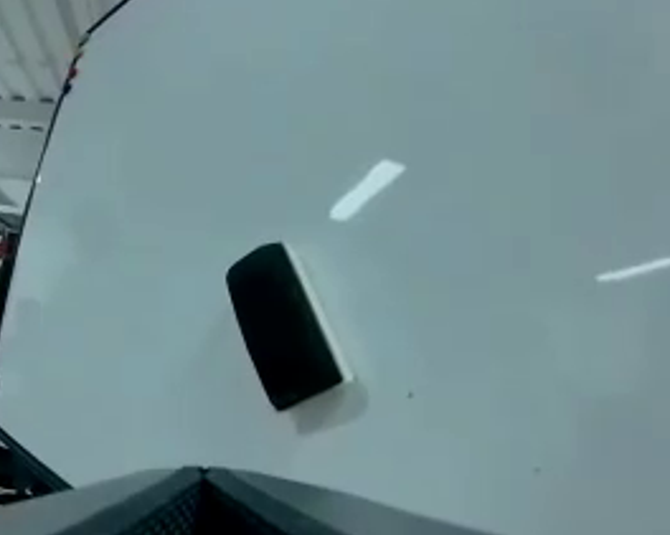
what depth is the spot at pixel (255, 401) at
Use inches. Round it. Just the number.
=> 11
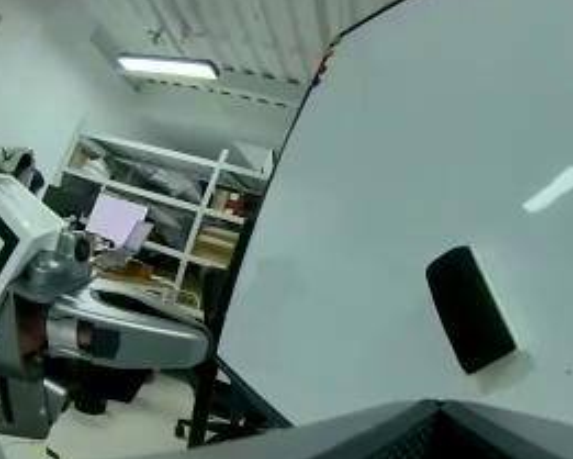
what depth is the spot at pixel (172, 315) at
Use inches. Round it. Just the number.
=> 10
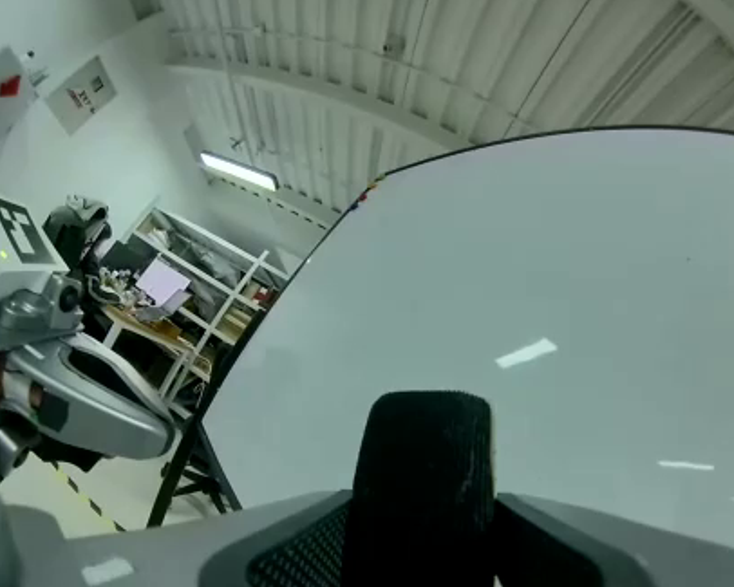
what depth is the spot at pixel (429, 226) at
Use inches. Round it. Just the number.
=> 20
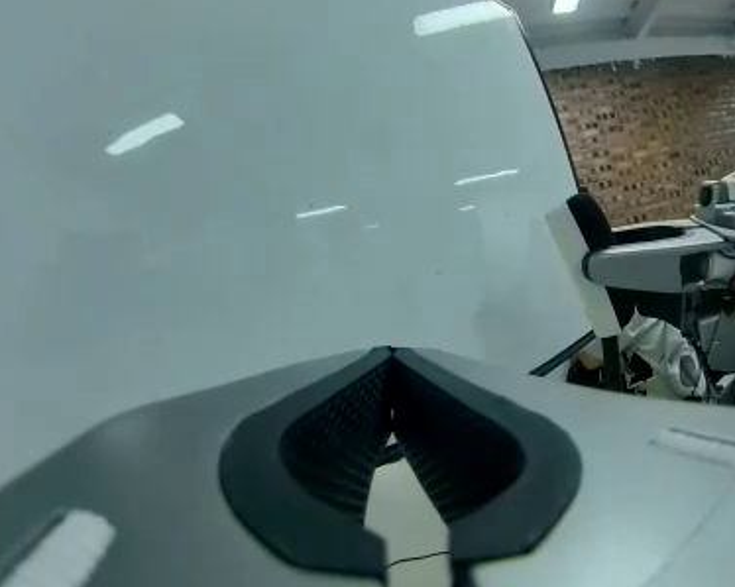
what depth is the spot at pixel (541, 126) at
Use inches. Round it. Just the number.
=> 21
